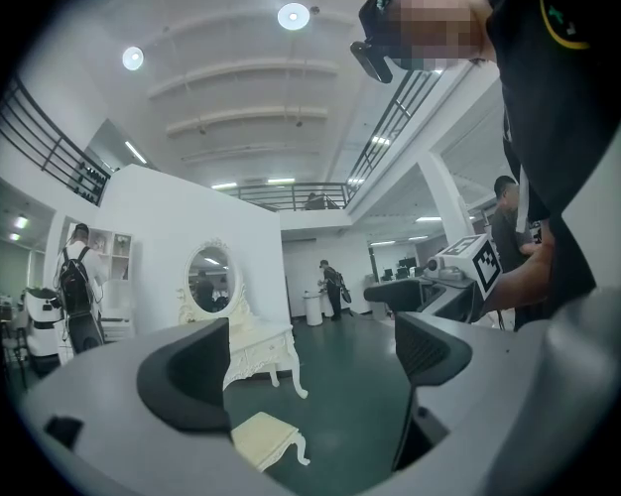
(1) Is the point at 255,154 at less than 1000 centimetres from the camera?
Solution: Yes.
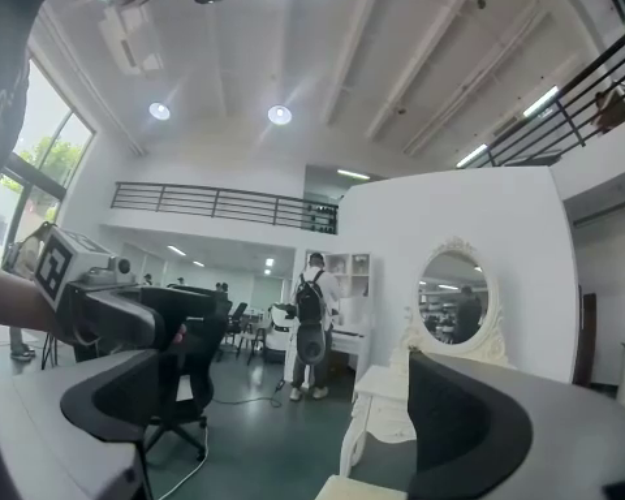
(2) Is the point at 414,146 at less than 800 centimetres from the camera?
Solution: Yes.
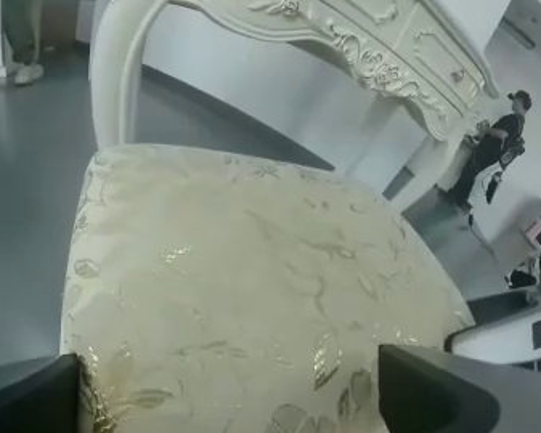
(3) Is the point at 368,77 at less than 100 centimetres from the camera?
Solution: Yes.
